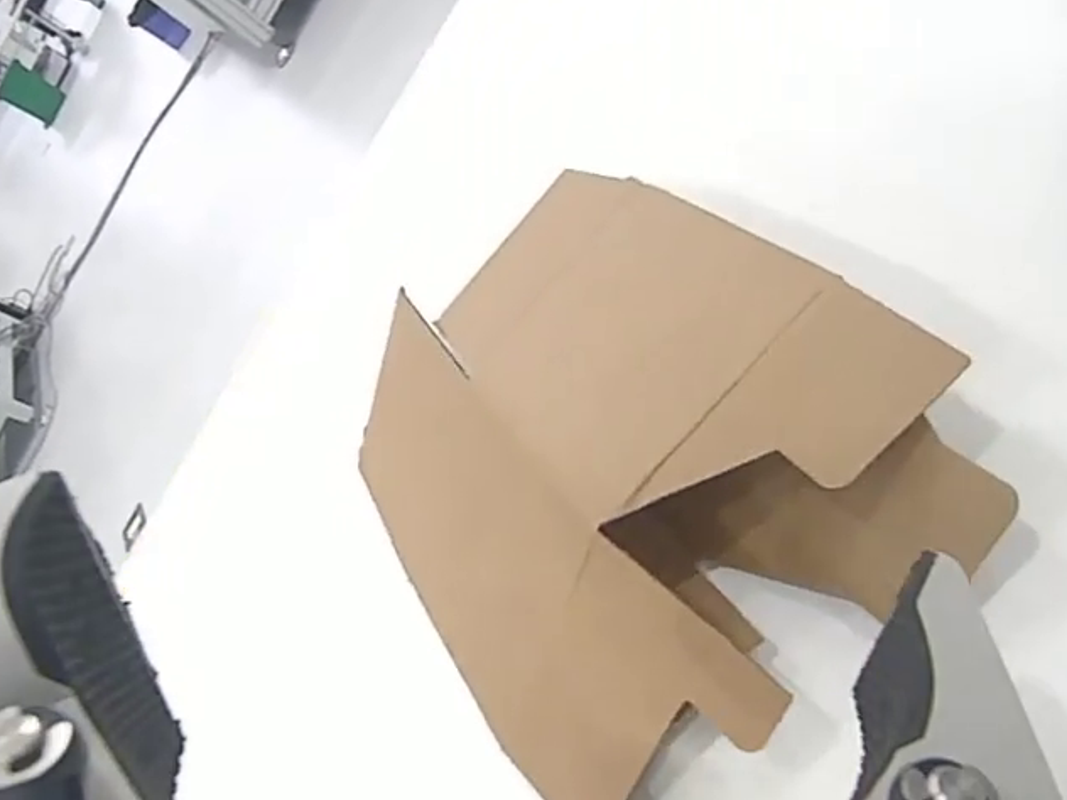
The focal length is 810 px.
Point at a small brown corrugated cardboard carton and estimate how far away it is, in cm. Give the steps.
Position in the image: (650, 397)
Edge pixels: (461, 672), (835, 277)
Apparent size = √((835 - 461)² + (672 - 277)²) = 544 px
Actual size ≈ 14.8 cm
Depth = focal length · actual size / apparent size = 810 · 14.8 / 544 = 22.0 cm
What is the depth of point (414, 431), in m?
0.290
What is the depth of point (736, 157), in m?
0.266
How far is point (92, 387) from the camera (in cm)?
325.9
